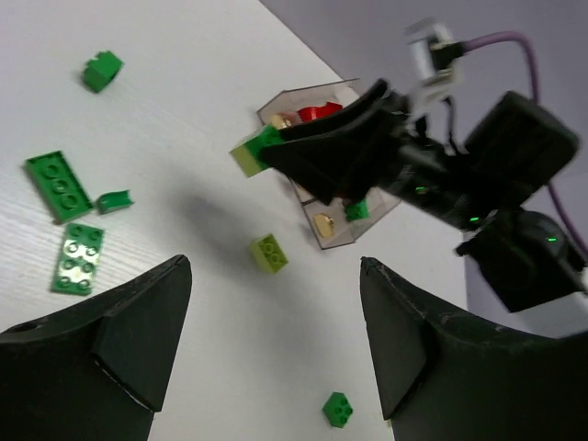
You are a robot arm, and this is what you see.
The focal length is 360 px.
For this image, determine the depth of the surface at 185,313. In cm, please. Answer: 14.0 cm
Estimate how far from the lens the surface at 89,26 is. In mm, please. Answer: 400 mm
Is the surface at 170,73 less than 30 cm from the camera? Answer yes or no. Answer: no
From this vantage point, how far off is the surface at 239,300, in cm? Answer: 44.7 cm
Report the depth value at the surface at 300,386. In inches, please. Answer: 18.8 in
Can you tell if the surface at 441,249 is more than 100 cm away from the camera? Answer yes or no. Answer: no
